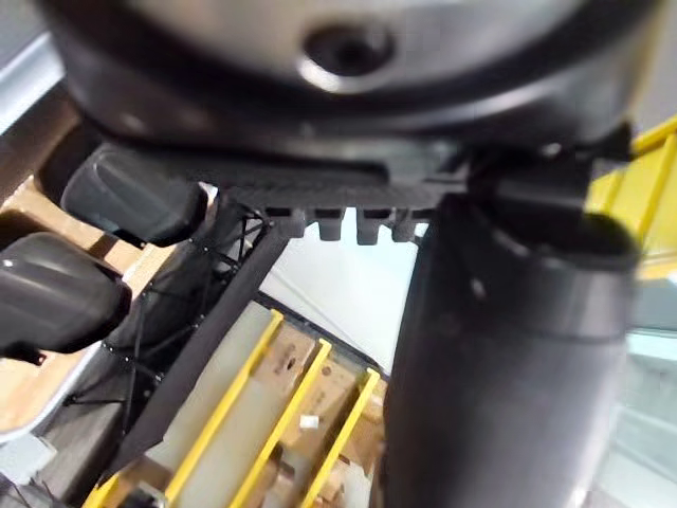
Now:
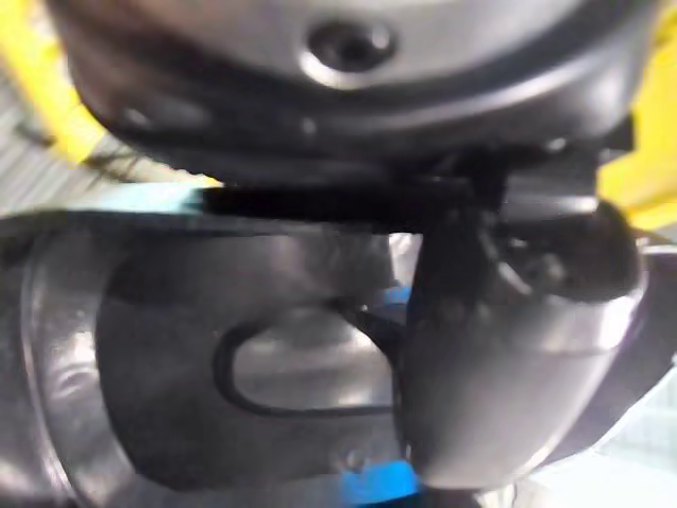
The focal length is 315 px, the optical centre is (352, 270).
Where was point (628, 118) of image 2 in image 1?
on the gripper
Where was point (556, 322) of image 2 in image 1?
moved
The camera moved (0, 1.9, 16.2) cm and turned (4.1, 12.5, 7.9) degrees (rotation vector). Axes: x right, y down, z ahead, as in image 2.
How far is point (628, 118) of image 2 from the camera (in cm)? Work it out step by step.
Same point in image 1: it moves with the camera, so can't triangulate
Depth ≈ 5.1 cm
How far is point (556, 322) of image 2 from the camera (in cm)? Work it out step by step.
Same point in image 1: it moved, so can't triangulate
Depth ≈ 4.6 cm
